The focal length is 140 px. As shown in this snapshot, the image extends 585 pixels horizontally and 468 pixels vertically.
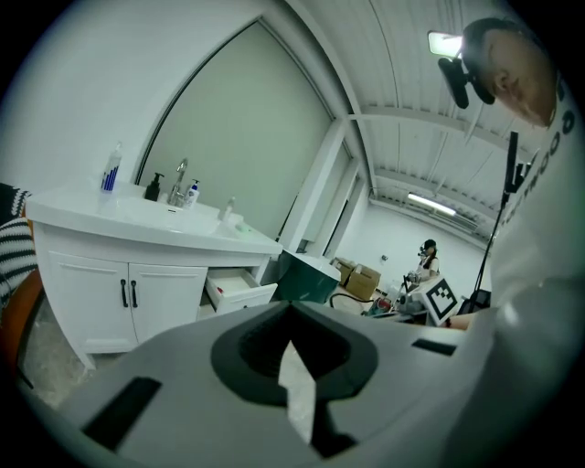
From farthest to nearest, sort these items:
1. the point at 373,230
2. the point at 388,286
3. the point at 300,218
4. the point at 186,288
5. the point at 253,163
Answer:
the point at 373,230, the point at 388,286, the point at 300,218, the point at 253,163, the point at 186,288

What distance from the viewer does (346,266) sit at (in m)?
2.972

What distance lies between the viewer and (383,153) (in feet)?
7.374

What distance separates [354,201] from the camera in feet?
10.589

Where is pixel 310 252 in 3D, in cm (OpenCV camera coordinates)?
(36.4, 36.3, 270.9)

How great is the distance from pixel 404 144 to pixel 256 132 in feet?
8.089

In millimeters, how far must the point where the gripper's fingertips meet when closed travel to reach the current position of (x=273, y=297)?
1636

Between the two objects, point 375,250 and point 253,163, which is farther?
point 375,250

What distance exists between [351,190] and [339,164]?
1188 millimetres

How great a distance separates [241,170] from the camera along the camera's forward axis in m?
1.105

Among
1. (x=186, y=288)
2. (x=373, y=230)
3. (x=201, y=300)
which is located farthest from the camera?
(x=373, y=230)

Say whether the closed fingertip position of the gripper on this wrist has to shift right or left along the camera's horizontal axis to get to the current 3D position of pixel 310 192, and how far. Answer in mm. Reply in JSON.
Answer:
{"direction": "right", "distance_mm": 226}

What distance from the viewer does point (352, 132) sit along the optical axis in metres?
1.822

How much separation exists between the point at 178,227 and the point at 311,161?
67.62 inches

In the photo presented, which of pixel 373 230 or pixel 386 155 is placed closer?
pixel 386 155

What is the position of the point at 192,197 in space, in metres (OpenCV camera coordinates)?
(-0.563, -0.208, 0.667)

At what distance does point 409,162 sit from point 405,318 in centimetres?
326.0

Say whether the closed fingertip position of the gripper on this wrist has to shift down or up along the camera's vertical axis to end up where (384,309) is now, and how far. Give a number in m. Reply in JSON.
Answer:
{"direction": "down", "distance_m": 1.025}

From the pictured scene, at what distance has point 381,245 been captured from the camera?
152.33 inches

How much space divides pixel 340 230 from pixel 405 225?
2317 mm

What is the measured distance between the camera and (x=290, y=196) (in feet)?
5.582

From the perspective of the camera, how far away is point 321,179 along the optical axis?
172.8cm

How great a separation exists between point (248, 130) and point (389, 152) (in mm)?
2662

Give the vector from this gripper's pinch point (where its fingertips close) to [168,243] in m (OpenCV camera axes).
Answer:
(-0.377, -0.026, 0.221)

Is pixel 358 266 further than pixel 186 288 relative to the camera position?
Yes

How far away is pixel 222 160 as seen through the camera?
3.087ft

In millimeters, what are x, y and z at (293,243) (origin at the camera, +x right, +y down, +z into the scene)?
(24, 120, 1816)
